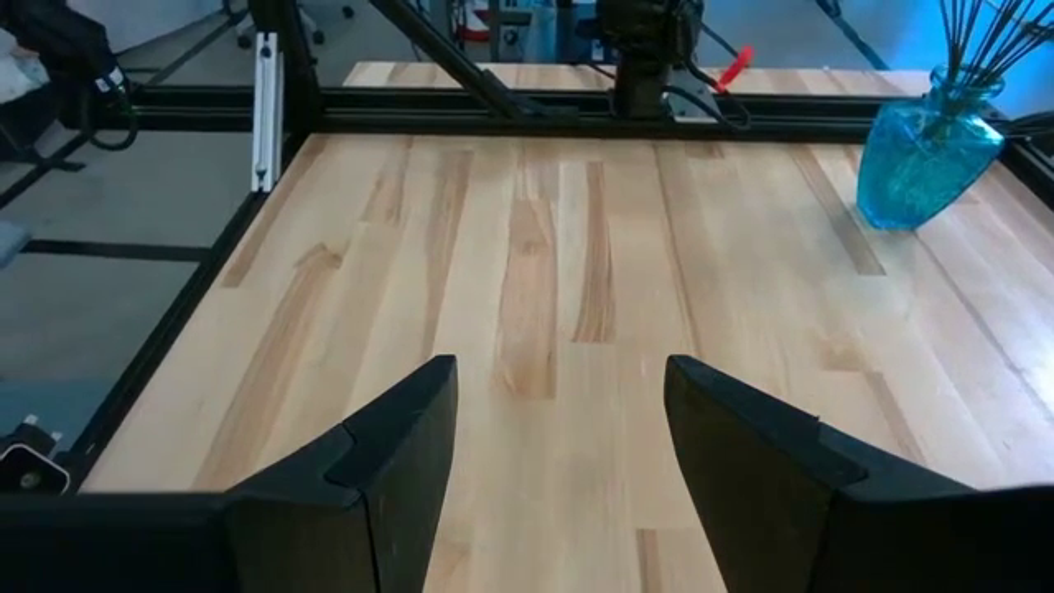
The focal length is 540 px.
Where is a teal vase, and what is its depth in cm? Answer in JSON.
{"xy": [934, 147], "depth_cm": 40.4}
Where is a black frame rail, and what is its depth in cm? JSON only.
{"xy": [478, 109], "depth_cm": 59.0}
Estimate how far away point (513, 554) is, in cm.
27.8
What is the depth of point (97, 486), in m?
0.304
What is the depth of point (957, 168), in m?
0.406
